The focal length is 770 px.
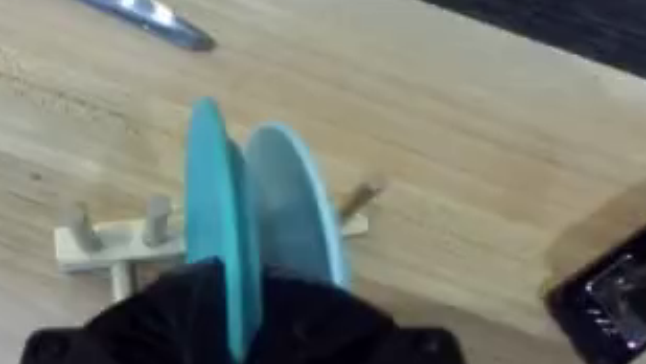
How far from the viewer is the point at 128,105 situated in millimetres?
325

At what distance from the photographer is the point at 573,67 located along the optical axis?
14.75 inches

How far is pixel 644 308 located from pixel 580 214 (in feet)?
0.219

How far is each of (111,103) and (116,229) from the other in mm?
59

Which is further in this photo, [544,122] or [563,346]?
[544,122]

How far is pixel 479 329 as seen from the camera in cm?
33.1

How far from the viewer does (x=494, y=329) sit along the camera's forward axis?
332mm

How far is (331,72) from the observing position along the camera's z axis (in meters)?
0.349

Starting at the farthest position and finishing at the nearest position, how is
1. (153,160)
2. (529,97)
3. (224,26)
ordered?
(529,97) > (224,26) > (153,160)

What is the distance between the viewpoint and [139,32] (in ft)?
1.099

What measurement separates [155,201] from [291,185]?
88 millimetres

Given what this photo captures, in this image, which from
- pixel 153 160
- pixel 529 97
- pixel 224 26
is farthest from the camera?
pixel 529 97

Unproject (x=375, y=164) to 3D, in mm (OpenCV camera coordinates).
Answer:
(22, -8, 341)

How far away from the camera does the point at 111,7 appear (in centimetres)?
33.0

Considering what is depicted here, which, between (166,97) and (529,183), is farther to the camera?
(529,183)

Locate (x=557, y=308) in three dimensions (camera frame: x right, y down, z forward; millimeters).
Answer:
(98, 54, 335)

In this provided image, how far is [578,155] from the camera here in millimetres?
363

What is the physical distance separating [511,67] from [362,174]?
8.9 cm

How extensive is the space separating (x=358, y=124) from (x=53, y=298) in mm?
151

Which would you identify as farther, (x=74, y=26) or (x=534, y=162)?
(x=534, y=162)

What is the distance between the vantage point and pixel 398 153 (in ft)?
1.132

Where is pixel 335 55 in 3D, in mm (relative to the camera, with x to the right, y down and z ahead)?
(5, -57, 351)

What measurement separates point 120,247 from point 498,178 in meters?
0.169
